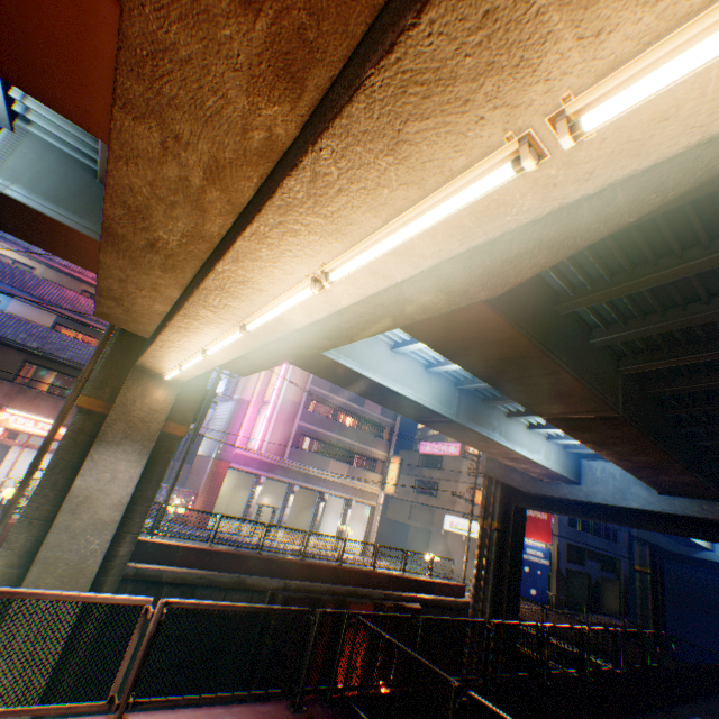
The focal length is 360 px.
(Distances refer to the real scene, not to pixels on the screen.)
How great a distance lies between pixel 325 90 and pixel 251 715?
757 cm

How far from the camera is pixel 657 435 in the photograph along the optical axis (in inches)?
431

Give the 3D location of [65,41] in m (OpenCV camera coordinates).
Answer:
(-3.11, -3.37, 3.80)

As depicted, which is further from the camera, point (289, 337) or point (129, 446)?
point (129, 446)

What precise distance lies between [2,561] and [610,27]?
14681 mm

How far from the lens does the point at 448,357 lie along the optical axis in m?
8.68

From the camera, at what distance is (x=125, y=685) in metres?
12.2

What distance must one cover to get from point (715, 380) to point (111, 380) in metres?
17.3

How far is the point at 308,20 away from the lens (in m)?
2.54

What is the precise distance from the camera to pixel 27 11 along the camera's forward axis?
3.62 metres

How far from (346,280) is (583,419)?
30.9ft

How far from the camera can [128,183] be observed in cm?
436

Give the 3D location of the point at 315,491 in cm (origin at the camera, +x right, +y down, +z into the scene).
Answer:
(-461, 1371, 3734)

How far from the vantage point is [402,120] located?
2219mm

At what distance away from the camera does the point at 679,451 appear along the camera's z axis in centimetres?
1205

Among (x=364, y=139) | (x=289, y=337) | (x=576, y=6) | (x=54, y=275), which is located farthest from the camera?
(x=54, y=275)

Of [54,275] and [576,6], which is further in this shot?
[54,275]

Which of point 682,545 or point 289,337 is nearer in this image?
point 289,337

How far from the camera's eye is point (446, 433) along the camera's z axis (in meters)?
15.9

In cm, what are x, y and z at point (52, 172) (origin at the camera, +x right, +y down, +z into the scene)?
(-626, -381, 732)

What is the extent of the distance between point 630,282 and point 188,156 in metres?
7.66

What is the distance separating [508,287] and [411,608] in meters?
20.1

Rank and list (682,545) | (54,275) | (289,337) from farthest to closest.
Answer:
(682,545)
(54,275)
(289,337)
